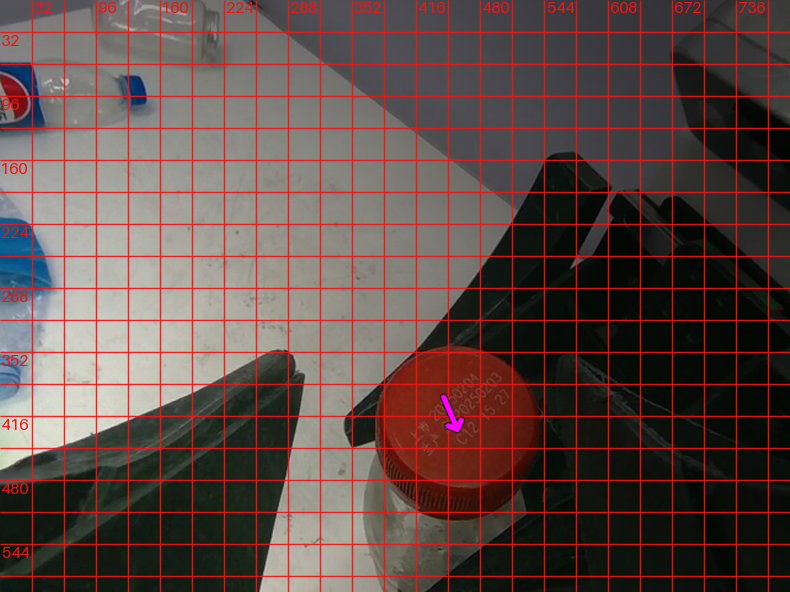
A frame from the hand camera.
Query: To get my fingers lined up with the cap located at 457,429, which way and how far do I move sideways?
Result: Right: 0.3 inches
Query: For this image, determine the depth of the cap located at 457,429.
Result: 4.7 inches
